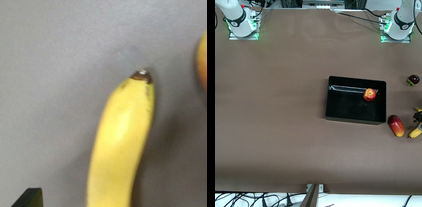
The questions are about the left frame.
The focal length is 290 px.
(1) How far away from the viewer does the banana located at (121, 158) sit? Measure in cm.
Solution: About 20.1 cm.
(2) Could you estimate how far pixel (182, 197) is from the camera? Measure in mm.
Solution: Its depth is about 237 mm.
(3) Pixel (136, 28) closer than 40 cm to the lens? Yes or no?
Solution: yes
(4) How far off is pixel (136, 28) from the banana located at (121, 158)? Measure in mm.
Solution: 96 mm or so.
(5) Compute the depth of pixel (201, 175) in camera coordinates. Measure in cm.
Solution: Somewhere near 23.1 cm.
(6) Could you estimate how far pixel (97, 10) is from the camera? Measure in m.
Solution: Depth: 0.218 m.
